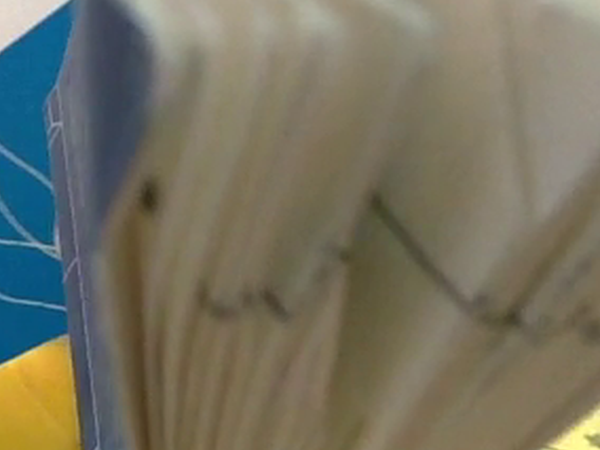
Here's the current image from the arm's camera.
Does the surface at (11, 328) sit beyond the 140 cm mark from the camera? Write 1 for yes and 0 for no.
0

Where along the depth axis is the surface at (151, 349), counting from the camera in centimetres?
Around 5.9 cm

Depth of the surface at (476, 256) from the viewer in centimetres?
Around 5.8 cm

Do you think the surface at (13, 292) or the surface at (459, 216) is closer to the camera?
The surface at (459, 216)

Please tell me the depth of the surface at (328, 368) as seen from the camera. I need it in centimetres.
Around 5.8 cm

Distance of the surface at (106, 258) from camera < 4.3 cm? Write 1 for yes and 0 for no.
0

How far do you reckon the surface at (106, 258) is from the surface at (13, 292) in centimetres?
Around 69.1 cm

